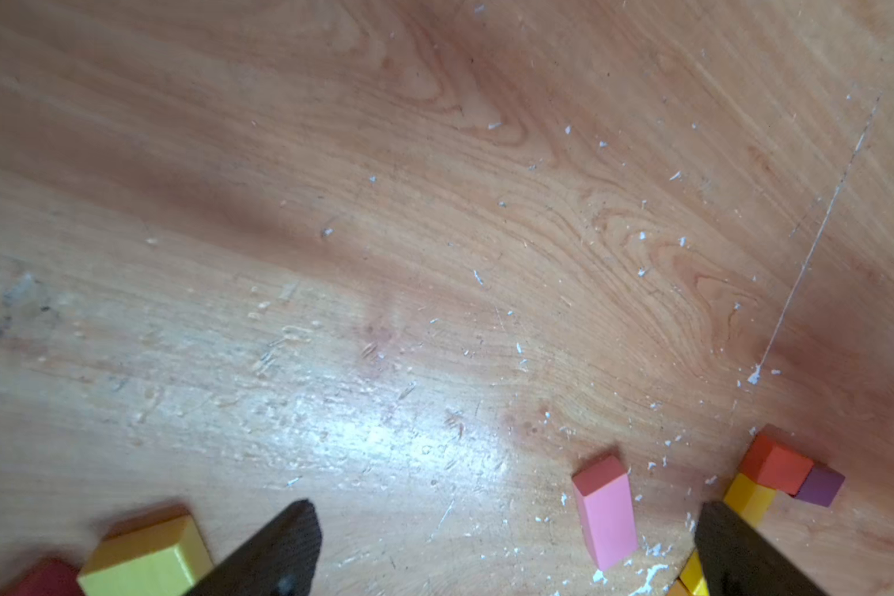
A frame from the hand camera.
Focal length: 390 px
> To set a block down between the magenta block seen at column 605, row 502 and the small red block seen at column 773, row 463 in the image, which side of the small red block seen at column 773, row 463 should it go on, left or right?
left
> Leave the rightmost of the two items and take the other. Which one gets taken, the magenta block seen at column 605, row 502 or the small red block seen at column 773, row 463?
the magenta block
